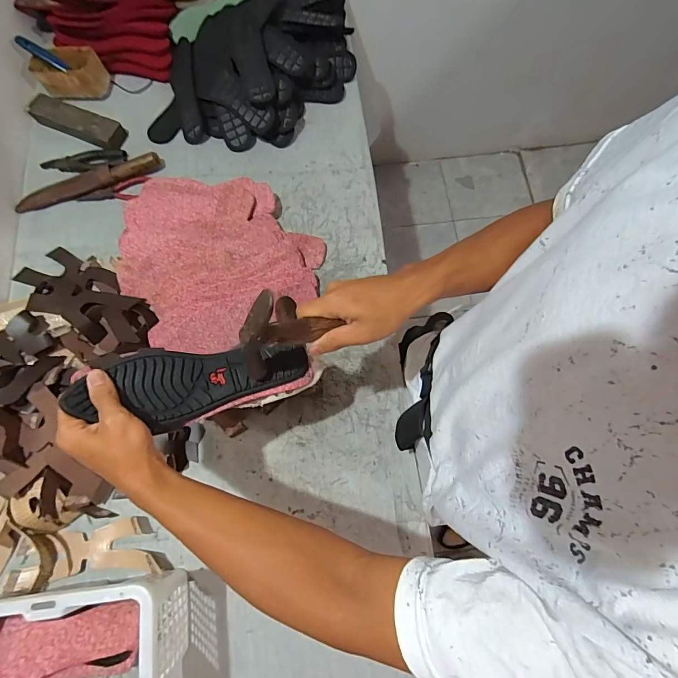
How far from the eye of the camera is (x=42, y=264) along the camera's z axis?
0.684 metres

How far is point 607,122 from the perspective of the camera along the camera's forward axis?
1418 mm

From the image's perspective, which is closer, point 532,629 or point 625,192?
point 532,629

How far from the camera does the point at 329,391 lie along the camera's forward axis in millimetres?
620

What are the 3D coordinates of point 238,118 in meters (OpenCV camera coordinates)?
(-0.195, -0.428, 0.728)

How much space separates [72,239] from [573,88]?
1.592 metres

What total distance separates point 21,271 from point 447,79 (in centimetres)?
136.4

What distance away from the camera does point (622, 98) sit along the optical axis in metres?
1.326

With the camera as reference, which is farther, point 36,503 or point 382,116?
point 382,116

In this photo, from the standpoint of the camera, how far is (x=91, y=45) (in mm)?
759

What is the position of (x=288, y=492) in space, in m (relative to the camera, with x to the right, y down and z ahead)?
(-0.079, 0.238, 0.583)

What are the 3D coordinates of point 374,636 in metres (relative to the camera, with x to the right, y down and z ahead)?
(0.025, 0.210, 0.265)

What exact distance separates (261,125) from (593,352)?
0.712 meters

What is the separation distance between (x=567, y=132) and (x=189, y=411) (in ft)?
5.692

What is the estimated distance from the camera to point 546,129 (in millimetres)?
1446

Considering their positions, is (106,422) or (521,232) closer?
(106,422)

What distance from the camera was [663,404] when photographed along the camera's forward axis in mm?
192

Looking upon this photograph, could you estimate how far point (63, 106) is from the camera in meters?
0.728

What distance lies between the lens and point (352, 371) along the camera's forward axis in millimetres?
624

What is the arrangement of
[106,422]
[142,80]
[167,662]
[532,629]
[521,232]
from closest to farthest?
1. [532,629]
2. [106,422]
3. [521,232]
4. [167,662]
5. [142,80]

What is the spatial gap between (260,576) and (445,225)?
1441mm

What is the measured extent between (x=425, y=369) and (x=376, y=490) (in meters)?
0.207

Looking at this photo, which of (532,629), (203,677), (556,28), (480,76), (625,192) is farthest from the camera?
(480,76)
